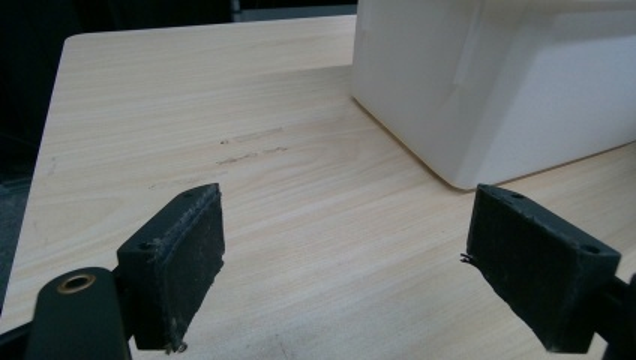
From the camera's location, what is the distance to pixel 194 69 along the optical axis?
1.161 feet

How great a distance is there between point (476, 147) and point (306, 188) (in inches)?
4.32

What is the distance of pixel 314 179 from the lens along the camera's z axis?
0.744ft

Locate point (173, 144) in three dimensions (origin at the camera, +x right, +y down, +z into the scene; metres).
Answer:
(-0.111, -0.027, 0.249)

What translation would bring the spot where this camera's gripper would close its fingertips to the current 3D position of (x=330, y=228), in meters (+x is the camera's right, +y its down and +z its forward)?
(-0.002, 0.021, 0.080)

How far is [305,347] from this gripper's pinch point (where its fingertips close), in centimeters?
7.3

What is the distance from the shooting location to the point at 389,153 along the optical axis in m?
0.26

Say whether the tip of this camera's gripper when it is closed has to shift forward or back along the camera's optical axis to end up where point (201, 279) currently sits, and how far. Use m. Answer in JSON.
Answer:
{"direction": "back", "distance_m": 0.027}

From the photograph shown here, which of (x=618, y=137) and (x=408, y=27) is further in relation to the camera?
(x=618, y=137)

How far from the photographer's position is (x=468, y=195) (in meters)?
0.22

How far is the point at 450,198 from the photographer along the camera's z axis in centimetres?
21.9

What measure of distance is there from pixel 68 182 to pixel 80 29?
117.7 cm

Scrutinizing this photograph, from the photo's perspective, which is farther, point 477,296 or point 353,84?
point 353,84

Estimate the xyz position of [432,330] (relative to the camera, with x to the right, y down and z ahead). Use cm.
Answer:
(5.3, 7.0, 15.0)

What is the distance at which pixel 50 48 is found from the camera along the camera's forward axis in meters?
1.05

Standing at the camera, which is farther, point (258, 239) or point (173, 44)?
point (173, 44)

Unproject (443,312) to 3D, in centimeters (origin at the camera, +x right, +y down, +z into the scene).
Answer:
(6.1, 6.4, 15.7)

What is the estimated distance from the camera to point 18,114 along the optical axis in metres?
1.10

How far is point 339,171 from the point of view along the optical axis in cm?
23.5

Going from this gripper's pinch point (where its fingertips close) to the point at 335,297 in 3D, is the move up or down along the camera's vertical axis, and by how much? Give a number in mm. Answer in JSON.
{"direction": "down", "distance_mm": 50}

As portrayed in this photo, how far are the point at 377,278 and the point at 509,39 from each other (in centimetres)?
13.8

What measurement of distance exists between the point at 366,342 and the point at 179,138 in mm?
201

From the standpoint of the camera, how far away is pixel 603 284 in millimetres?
66

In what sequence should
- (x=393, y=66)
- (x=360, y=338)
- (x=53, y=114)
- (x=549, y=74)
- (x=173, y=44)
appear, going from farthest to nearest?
(x=173, y=44), (x=53, y=114), (x=393, y=66), (x=549, y=74), (x=360, y=338)

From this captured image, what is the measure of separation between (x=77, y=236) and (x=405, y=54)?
9.30 inches

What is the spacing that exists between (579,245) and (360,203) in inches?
5.78

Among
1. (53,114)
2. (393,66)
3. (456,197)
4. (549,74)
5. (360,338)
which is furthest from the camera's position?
(53,114)
